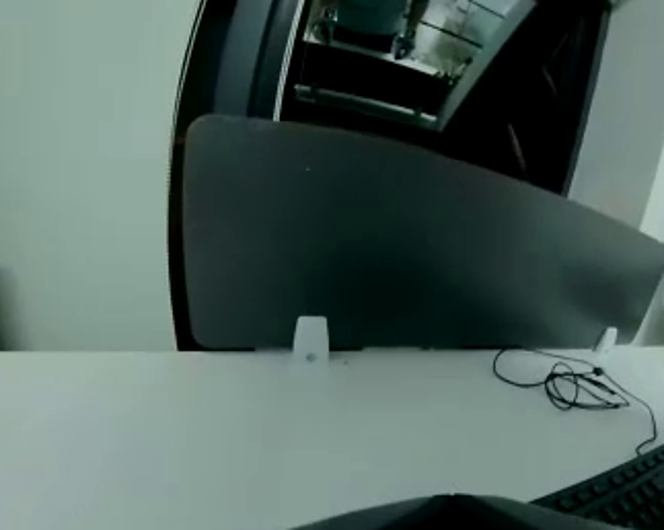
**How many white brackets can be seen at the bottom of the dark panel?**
There are two white brackets.

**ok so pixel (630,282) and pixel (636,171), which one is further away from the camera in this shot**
Pixel (636,171).

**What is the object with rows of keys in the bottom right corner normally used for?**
Typing on a computer

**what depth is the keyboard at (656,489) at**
0.12 m.

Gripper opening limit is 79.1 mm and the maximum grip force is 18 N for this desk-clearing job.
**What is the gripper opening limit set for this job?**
79.1 mm

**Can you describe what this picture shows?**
A pale desk with a dark divider panel along its back edge, a tangled black cable, and part of a black keyboard in the corner.

